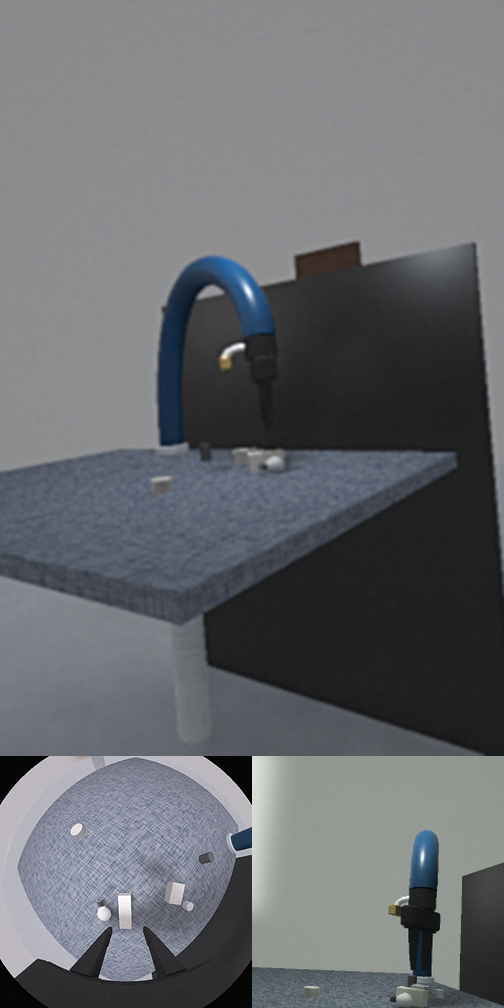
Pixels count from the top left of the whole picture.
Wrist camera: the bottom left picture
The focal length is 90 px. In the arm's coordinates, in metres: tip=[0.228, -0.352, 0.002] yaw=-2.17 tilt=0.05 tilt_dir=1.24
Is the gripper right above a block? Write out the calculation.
Block: pixel (124, 910)
Spot straight below the gripper: (128, 918)
Gap right in the image ≈ -0.008 m
Gap up in the image ≈ 0.017 m
Image right, in the arm's axes = (cos(yaw), sin(yaw)) = (cos(-2.17), sin(-2.17)) = (-0.564, -0.826)
Image up, in the arm's axes = (-sin(yaw), cos(yaw)) = (0.826, -0.564)
Move = gap right · image right + gap up · image up = -0.008 · (-0.564, -0.826) + 0.017 · (0.826, -0.564) = (0.019, -0.003) m
New position = tip + move = (0.228, -0.352) + (0.019, -0.003) = (0.247, -0.355) m
Length of the move = √(0.019² + (-0.003)²) = 0.019 m
Lined up (within 0.02 m)? 0.019 < 0.02, so yes
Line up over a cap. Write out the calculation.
Cap: pixel (187, 905)
Spot straight below the gripper: (128, 918)
Gap right in the image ≈ 0.137 m
Gap up in the image ≈ 0.015 m
Image right, in the arm's axes = (cos(yaw), sin(yaw)) = (cos(-2.17), sin(-2.17)) = (-0.564, -0.826)
Image up, in the arm's axes = (-sin(yaw), cos(yaw)) = (0.826, -0.564)
Move = gap right · image right + gap up · image up = 0.137 · (-0.564, -0.826) + 0.015 · (0.826, -0.564) = (-0.065, -0.122) m
New position = tip + move = (0.228, -0.352) + (-0.065, -0.122) = (0.163, -0.474) m
Length of the move = √((-0.065)² + (-0.122)²) = 0.138 m
Lined up to begin with (within 0.02 m)? 0.138 ≥ 0.02, so no
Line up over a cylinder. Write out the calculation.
Cylinder: pixel (206, 858)
Spot straight below the gripper: (128, 918)
Gap right in the image ≈ 0.192 m
Gap up in the image ≈ 0.127 m
Image right, in the arm's axes = (cos(yaw), sin(yaw)) = (cos(-2.17), sin(-2.17)) = (-0.564, -0.826)
Image up, in the arm's axes = (-sin(yaw), cos(yaw)) = (0.826, -0.564)
Move = gap right · image right + gap up · image up = 0.192 · (-0.564, -0.826) + 0.127 · (0.826, -0.564) = (-0.003, -0.230) m
New position = tip + move = (0.228, -0.352) + (-0.003, -0.230) = (0.225, -0.582) m
Length of the move = √((-0.003)² + (-0.230)²) = 0.230 m
Lined up to begin with (within 0.02 m)? 0.230 ≥ 0.02, so no
